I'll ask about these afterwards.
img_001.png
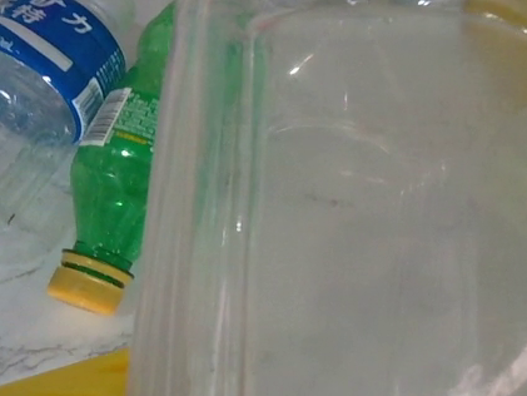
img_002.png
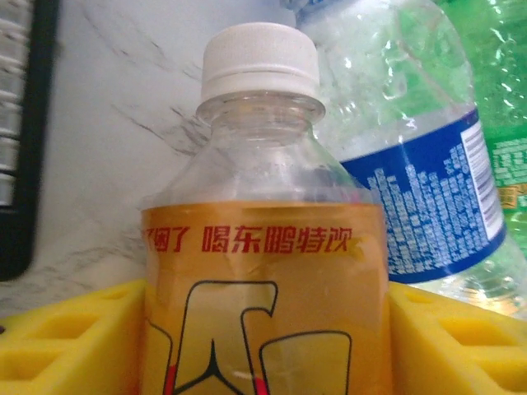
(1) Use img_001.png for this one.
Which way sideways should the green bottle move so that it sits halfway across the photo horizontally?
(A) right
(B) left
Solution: (A)
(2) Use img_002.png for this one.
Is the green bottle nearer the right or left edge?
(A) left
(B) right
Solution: (B)
